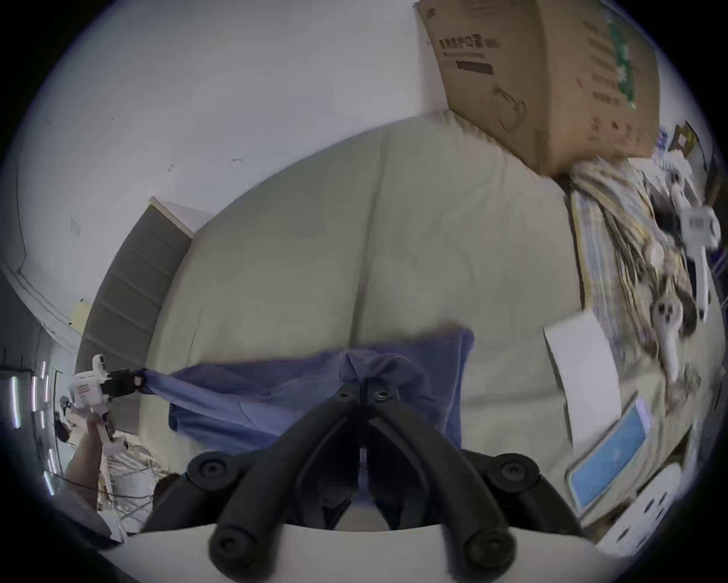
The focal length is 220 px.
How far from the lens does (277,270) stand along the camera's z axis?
43.6cm

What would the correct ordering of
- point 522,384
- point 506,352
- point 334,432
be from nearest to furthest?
point 334,432 < point 522,384 < point 506,352

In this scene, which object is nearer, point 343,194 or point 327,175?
point 343,194

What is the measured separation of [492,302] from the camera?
0.244 metres

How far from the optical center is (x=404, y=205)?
389 mm

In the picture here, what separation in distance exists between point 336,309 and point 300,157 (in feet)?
2.638

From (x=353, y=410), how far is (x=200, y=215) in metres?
1.367

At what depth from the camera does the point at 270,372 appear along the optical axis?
0.998 ft

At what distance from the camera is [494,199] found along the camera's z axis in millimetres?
319

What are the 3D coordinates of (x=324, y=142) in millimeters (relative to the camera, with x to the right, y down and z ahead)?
(-165, -622, 751)

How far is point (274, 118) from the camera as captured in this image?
0.626m

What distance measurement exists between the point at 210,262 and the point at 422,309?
2.435 feet

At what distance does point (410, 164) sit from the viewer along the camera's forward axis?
0.460 m

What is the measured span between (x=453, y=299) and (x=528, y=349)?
4.59 inches

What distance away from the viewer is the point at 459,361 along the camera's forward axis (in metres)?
0.215

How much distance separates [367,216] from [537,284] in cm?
32.2

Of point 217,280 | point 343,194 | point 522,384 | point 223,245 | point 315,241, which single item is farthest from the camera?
point 223,245

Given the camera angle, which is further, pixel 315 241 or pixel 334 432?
pixel 315 241

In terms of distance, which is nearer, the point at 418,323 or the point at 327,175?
the point at 418,323

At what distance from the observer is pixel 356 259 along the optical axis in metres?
0.363

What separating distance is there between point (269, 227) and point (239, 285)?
0.190 metres

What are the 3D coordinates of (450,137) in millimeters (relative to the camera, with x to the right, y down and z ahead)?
(246, -439, 478)

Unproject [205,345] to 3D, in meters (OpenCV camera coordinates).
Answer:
(-0.388, 0.132, 0.422)
